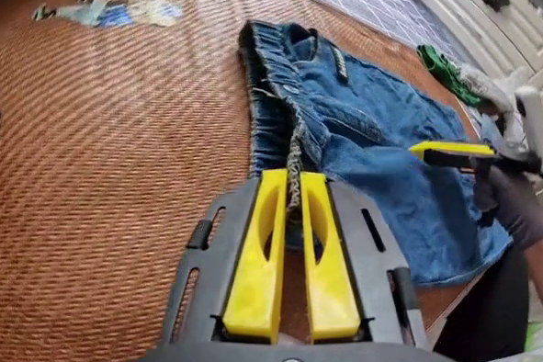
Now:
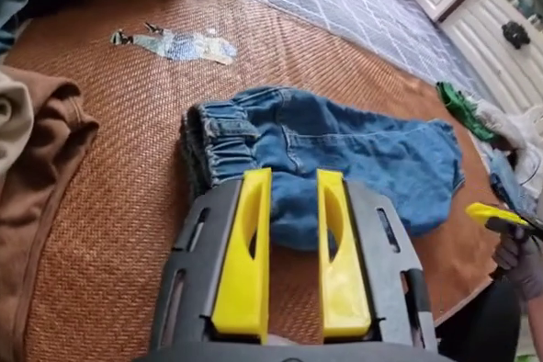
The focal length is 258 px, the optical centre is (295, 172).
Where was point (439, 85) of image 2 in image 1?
[421, 49]
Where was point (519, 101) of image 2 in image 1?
[502, 65]
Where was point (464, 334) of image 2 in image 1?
[475, 316]
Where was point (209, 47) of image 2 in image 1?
[148, 10]
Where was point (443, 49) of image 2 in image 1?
[420, 15]
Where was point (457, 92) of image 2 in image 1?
[439, 55]
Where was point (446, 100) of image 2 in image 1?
[430, 64]
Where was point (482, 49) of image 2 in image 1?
[461, 13]
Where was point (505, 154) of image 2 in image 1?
[493, 119]
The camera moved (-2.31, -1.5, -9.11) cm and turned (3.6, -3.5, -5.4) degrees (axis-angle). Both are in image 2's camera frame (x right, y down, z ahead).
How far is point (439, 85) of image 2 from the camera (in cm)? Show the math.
Same point in image 1: (421, 49)
Lens distortion: too large to triangulate
Depth by eye ≈ 105.4 cm
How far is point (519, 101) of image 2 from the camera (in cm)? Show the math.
Same point in image 1: (502, 65)
Lens distortion: too large to triangulate
Depth by eye ≈ 142.1 cm
